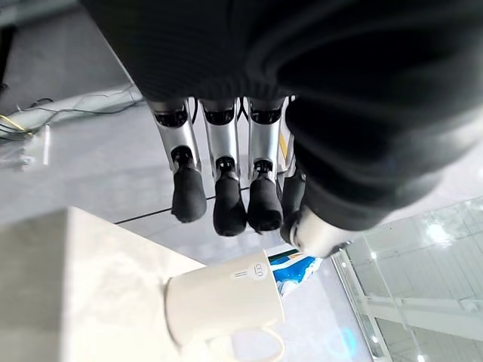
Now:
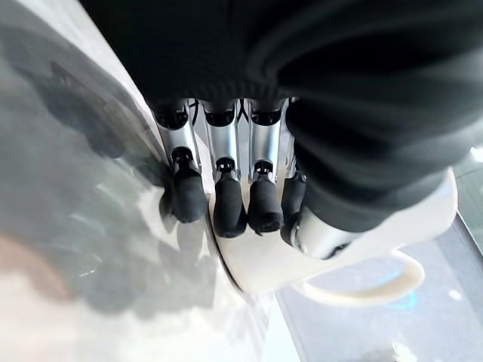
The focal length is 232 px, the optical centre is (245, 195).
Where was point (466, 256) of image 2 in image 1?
[353, 327]
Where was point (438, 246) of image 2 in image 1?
[336, 318]
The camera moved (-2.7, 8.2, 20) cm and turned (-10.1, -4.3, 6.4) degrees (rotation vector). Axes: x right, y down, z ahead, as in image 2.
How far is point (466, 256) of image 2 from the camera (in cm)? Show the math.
Match in image 1: (353, 327)
Lens distortion: small
Corrected for the turn = (353, 327) rotated by (10.1, 4.3, -6.4) degrees = (377, 268)
Shift in x = 377 - 466 = -89 px
Pixels from centre = 377 - 245 = 132 px
Depth = (focal length * move right - pixels from centre * move ahead) / shift = (232 * (-2.7) - 132 * 20) / (-89) = (-626.4 - 2640) / (-89) = -3266.4 / (-89) = 36.7 cm
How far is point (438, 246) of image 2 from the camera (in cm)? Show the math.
Match in image 1: (336, 318)
Lens distortion: small
Corrected for the turn = (336, 318) rotated by (10.1, 4.3, -6.4) degrees = (360, 262)
Shift in x = 360 - 438 = -78 px
Pixels from centre = 360 - 245 = 115 px
Depth = (focal length * move right - pixels from centre * move ahead) / shift = (232 * (-2.7) - 115 * 20) / (-78) = (-626.4 - 2300) / (-78) = -2926.4 / (-78) = 37.5 cm
